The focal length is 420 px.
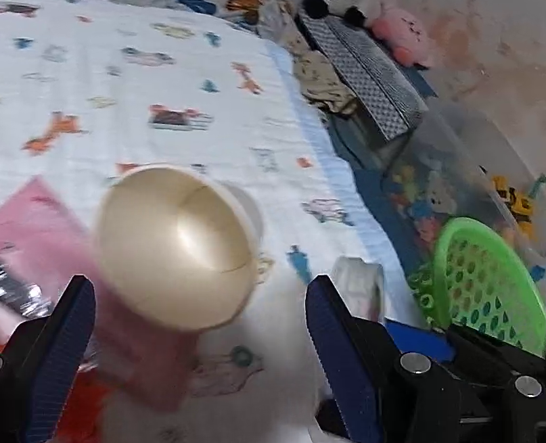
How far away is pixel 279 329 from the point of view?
247 mm

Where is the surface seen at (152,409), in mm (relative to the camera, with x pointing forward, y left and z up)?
(182, 54, -93)

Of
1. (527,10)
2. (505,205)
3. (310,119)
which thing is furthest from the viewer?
(527,10)

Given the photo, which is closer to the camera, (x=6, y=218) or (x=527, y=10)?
(x=6, y=218)

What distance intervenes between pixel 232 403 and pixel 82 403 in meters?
0.092

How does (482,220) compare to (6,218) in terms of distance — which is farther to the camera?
(482,220)

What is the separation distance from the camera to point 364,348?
92mm

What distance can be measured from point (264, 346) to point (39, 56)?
0.931 feet

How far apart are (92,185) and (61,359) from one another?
0.605 feet

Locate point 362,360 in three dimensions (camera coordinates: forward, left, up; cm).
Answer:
(8.9, -2.1, -3.1)

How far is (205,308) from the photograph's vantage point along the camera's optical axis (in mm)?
173

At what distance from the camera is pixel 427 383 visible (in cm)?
7.9

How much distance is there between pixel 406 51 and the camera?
42.35 inches

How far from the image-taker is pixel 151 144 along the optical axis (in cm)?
28.7

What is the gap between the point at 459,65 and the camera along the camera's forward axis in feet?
3.448

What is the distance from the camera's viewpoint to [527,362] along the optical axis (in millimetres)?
194

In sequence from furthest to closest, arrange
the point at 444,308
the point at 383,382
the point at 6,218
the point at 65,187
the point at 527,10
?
1. the point at 527,10
2. the point at 444,308
3. the point at 65,187
4. the point at 6,218
5. the point at 383,382

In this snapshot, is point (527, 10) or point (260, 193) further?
point (527, 10)

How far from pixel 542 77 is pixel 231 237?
1.049 m

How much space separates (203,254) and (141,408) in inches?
3.30

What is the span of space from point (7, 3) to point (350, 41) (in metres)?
0.990

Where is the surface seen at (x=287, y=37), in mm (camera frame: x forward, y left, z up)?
(1031, -50, 482)

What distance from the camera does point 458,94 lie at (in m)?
1.068
